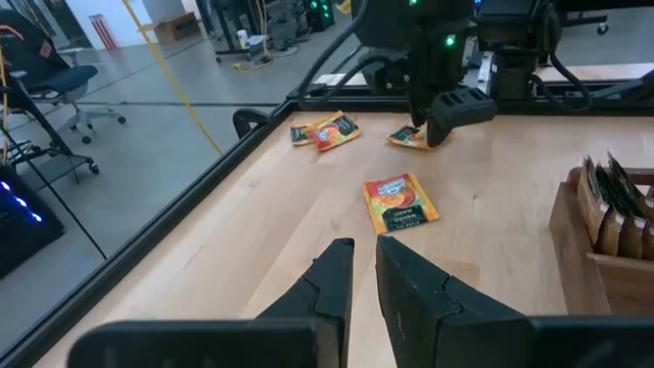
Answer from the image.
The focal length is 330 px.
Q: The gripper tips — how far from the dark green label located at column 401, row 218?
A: 246 mm
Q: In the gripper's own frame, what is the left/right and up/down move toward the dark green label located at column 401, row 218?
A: right by 64 mm, down by 93 mm
